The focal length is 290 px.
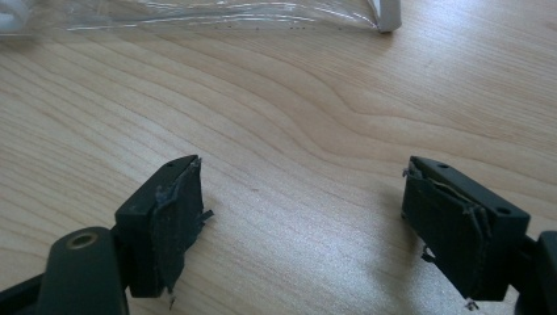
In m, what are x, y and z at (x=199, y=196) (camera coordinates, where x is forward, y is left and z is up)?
(0.093, 0.026, -0.013)

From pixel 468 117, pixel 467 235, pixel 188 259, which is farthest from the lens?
pixel 468 117

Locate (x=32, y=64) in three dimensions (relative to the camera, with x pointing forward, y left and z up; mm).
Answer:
(160, 139, 52)

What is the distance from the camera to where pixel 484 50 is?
0.531 feet

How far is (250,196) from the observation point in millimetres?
126

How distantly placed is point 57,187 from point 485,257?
6.34 inches

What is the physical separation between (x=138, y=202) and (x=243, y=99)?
92 millimetres

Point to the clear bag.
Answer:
[197, 13]

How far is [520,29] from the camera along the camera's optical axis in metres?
0.167

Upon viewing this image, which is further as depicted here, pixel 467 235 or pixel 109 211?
pixel 109 211

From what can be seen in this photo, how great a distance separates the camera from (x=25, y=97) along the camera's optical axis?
5.91 inches

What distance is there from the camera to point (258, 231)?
12.0 cm

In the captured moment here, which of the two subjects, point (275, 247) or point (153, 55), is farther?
point (153, 55)

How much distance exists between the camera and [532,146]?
5.31 inches

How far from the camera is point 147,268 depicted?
6.7 cm

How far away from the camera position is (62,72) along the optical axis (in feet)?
0.518

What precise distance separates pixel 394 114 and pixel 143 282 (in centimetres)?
12.9

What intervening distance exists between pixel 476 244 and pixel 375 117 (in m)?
0.088
